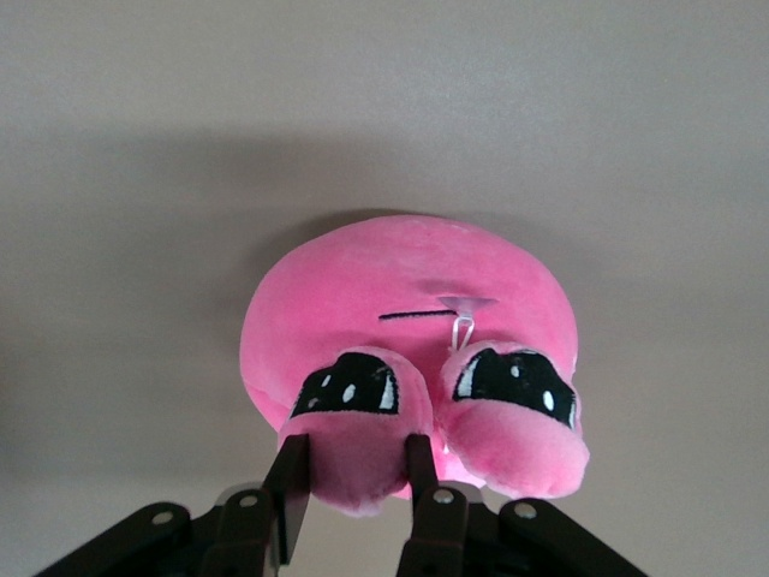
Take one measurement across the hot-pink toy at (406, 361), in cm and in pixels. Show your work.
Physical span: about 16.5 cm
Edge pixels: (244, 377), (576, 346)
Span in the image = sqrt((576 - 244)^2 + (377 - 346)^2) = 333 px
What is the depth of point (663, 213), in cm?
30.7
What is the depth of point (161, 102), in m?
0.279
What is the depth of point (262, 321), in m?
0.225
